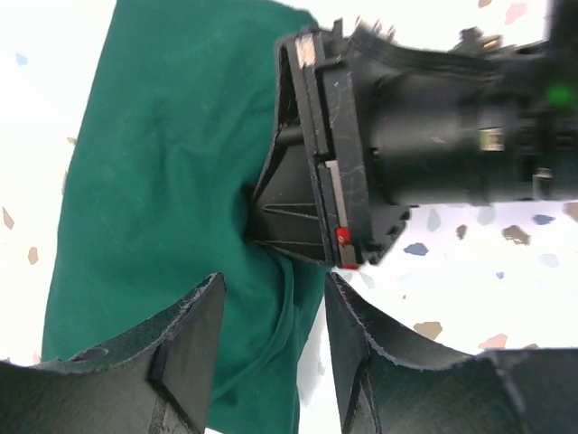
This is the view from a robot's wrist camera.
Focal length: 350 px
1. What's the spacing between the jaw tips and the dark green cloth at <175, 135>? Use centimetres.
Right now, the dark green cloth at <175, 135> is 12.0 centimeters from the gripper tips.
